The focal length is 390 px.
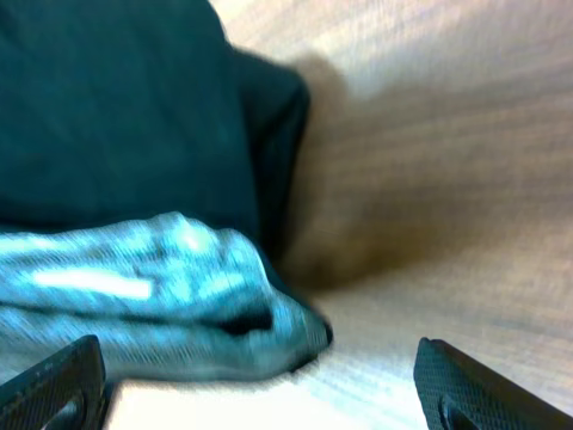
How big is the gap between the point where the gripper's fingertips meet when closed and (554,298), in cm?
12.5

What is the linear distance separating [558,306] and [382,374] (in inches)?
3.64

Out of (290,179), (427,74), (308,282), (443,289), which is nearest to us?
(443,289)

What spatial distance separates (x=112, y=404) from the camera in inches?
21.50

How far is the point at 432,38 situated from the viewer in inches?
8.69

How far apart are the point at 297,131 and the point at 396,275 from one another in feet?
0.45

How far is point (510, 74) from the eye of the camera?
18.4 centimetres

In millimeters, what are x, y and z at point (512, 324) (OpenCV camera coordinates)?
(94, 46, 166)

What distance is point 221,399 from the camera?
1.076ft

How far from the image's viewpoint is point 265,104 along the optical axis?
0.886ft

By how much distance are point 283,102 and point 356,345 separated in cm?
17.1

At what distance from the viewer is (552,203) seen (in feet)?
0.53

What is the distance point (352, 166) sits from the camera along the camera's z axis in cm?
25.4

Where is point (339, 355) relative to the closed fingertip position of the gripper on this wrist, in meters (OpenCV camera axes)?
(0.036, 0.050, 0.140)

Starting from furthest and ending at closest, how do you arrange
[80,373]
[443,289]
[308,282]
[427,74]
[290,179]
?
[290,179], [308,282], [427,74], [443,289], [80,373]

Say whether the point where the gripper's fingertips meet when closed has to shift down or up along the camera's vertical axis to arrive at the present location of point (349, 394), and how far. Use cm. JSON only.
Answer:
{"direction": "down", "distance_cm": 6.9}

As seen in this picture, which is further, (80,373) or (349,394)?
(349,394)

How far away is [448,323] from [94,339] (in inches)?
6.23

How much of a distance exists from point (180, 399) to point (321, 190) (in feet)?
0.87

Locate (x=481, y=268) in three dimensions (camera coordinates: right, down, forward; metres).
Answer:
(0.088, 0.024, 0.179)

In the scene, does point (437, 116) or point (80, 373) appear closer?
point (80, 373)

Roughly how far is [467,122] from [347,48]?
0.12 meters

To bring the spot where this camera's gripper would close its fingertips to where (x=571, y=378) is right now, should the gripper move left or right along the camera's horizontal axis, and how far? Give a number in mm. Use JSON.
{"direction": "right", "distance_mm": 110}

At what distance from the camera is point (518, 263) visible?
0.550 feet

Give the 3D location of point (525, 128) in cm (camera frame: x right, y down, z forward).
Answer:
(10.5, -3.8, 17.5)

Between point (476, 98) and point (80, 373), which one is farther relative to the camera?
point (476, 98)

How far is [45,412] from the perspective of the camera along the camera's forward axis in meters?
0.07
